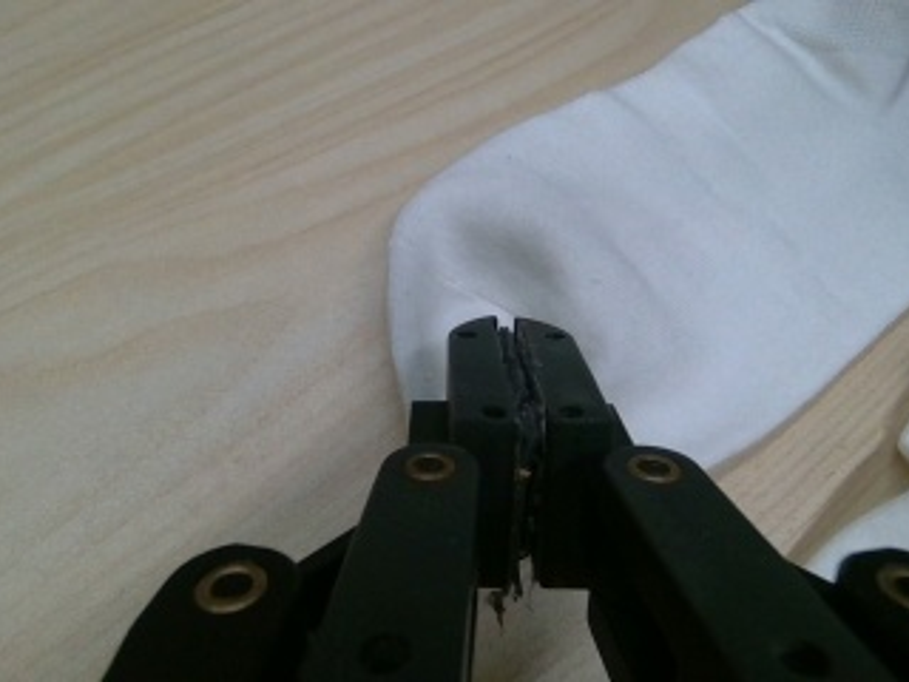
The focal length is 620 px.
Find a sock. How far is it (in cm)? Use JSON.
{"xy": [717, 220], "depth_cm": 12.8}
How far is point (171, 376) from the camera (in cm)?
11.3
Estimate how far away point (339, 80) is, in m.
0.149
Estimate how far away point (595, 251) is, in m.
0.115
